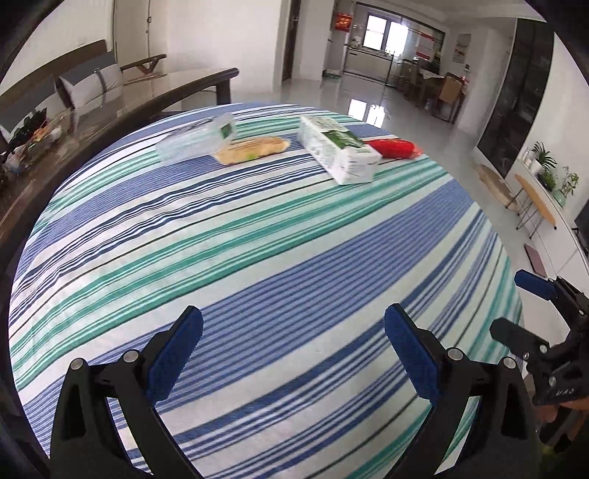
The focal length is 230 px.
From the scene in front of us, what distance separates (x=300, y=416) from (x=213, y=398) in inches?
1.96

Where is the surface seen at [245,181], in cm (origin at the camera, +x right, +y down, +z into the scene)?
(-5.0, -6.8, 22.2)

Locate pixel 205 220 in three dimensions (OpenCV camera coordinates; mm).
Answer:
(-76, -23, 183)

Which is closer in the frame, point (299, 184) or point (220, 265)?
point (220, 265)

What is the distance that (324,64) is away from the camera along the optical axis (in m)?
2.664

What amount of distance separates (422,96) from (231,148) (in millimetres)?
4167

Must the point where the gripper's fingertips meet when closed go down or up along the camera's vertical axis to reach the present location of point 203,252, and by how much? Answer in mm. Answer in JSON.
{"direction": "up", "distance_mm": 31}

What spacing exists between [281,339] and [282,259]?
0.195ft

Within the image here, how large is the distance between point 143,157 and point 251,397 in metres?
0.317

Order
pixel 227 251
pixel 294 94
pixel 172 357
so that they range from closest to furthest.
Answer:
pixel 172 357, pixel 227 251, pixel 294 94

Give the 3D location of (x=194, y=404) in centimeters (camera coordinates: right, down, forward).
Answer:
(-5.6, 8.9, 9.5)

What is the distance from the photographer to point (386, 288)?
0.158 meters

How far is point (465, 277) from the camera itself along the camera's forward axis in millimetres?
172

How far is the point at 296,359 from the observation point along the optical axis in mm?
121

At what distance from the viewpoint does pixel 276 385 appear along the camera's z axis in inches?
4.33

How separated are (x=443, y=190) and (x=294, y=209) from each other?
0.762ft

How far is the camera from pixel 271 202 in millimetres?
204

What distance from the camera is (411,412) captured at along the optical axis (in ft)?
0.326

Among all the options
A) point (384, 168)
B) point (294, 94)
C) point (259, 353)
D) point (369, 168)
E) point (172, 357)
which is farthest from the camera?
point (294, 94)

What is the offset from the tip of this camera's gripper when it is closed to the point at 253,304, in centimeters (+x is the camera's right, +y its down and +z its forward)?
(-2.6, 0.2, 1.1)

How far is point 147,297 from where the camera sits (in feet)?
0.432

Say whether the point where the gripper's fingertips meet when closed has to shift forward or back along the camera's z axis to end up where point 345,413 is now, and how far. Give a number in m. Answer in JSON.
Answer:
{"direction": "back", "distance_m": 0.029}

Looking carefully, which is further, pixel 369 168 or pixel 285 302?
pixel 369 168

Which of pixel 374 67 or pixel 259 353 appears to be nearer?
pixel 259 353

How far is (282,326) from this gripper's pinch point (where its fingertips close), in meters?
0.016

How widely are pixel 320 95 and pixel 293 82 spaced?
774mm

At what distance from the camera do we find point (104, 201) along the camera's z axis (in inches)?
7.39
